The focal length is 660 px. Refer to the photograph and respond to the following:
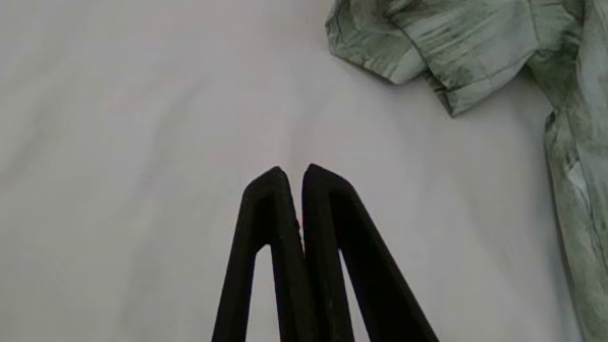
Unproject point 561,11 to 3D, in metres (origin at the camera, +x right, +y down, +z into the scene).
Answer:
(0.124, -0.077, 0.344)

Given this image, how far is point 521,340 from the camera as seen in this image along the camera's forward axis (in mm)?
291

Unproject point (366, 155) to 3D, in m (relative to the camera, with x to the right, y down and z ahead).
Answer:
(0.029, -0.007, 0.338)

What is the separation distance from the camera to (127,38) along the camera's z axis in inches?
14.11

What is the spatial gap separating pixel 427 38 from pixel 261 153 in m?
0.11

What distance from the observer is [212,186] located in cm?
31.4

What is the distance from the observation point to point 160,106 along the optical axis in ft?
1.10

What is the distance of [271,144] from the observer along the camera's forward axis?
0.33 m

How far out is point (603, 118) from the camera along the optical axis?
31.0cm

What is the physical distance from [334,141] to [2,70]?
0.17 m

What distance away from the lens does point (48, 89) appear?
1.079 ft

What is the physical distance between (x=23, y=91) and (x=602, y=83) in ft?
0.90

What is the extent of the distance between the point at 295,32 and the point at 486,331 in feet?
0.63

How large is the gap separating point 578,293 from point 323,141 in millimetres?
136

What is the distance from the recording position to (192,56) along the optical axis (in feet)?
1.18

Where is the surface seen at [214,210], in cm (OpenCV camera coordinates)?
(-4.3, 1.9, 30.7)

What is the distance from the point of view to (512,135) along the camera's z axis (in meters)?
0.35

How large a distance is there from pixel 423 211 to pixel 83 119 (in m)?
0.17
